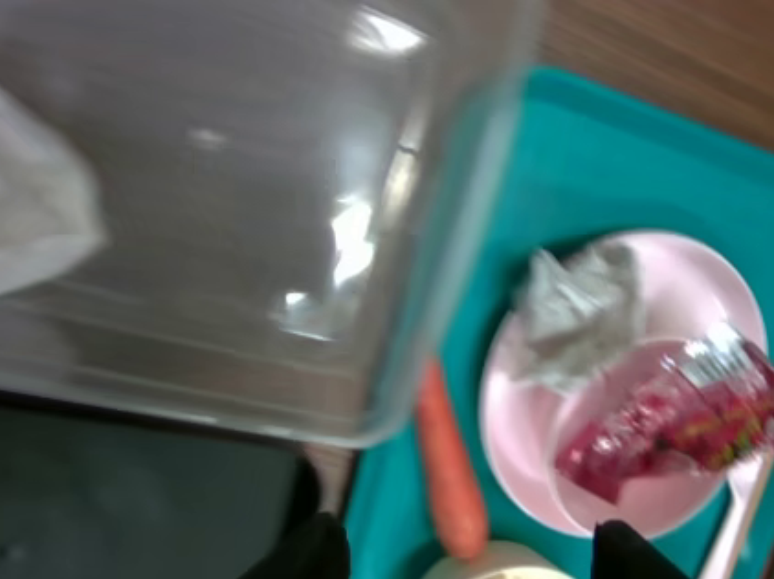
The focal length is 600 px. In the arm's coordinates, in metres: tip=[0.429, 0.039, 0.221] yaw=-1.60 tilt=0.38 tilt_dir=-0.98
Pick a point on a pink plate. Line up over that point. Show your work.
Pink plate: pixel (696, 290)
Where the gripper would land: (333, 299)
Offset right in the picture ~ 0.208 m
Offset up in the picture ~ -0.003 m
Picture right, in the arm's axes = (cos(yaw), sin(yaw)) = (cos(-1.60), sin(-1.60)) = (-0.029, -1.000)
Picture up, in the arm's axes = (-sin(yaw), cos(yaw)) = (1.000, -0.029)
Move = offset right * picture right + offset up * picture up = 0.208 * (-0.029, -1.000) + (-0.003) * (1.000, -0.029) = (-0.009, -0.208) m
Goal = tip + move = (0.429, 0.039) + (-0.009, -0.208) = (0.420, -0.169) m
Distance to move = sqrt((-0.009)**2 + (-0.208)**2) = 0.208 m
Already lined up (within 0.02 m)? 0.208 >= 0.02, so no
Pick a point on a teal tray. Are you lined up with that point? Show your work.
Teal tray: pixel (619, 167)
Where the gripper would land: (333, 299)
Offset right in the picture ~ 0.159 m
Offset up in the picture ~ 0.067 m
Picture right, in the arm's axes = (cos(yaw), sin(yaw)) = (cos(-1.60), sin(-1.60)) = (-0.029, -1.000)
Picture up, in the arm's axes = (-sin(yaw), cos(yaw)) = (1.000, -0.029)
Move = offset right * picture right + offset up * picture up = 0.159 * (-0.029, -1.000) + 0.067 * (1.000, -0.029) = (0.062, -0.161) m
Goal = tip + move = (0.429, 0.039) + (0.062, -0.161) = (0.491, -0.122) m
Distance to move = sqrt(0.062**2 + (-0.161)**2) = 0.173 m
Lined up (within 0.02 m)? 0.173 >= 0.02, so no
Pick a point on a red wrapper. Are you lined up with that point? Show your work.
Red wrapper: pixel (716, 409)
Where the gripper would land: (333, 299)
Offset right in the picture ~ 0.196 m
Offset up in the picture ~ -0.061 m
Picture right, in the arm's axes = (cos(yaw), sin(yaw)) = (cos(-1.60), sin(-1.60)) = (-0.029, -1.000)
Picture up, in the arm's axes = (-sin(yaw), cos(yaw)) = (1.000, -0.029)
Move = offset right * picture right + offset up * picture up = 0.196 * (-0.029, -1.000) + (-0.061) * (1.000, -0.029) = (-0.067, -0.194) m
Goal = tip + move = (0.429, 0.039) + (-0.067, -0.194) = (0.362, -0.155) m
Distance to move = sqrt((-0.067)**2 + (-0.194)**2) = 0.205 m
Lined up (within 0.02 m)? 0.205 >= 0.02, so no
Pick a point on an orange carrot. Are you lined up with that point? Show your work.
Orange carrot: pixel (455, 493)
Where the gripper would land: (333, 299)
Offset right in the picture ~ 0.058 m
Offset up in the picture ~ -0.106 m
Picture right, in the arm's axes = (cos(yaw), sin(yaw)) = (cos(-1.60), sin(-1.60)) = (-0.029, -1.000)
Picture up, in the arm's axes = (-sin(yaw), cos(yaw)) = (1.000, -0.029)
Move = offset right * picture right + offset up * picture up = 0.058 * (-0.029, -1.000) + (-0.106) * (1.000, -0.029) = (-0.108, -0.055) m
Goal = tip + move = (0.429, 0.039) + (-0.108, -0.055) = (0.321, -0.016) m
Distance to move = sqrt((-0.108)**2 + (-0.055)**2) = 0.121 m
Lined up (within 0.02 m)? 0.121 >= 0.02, so no
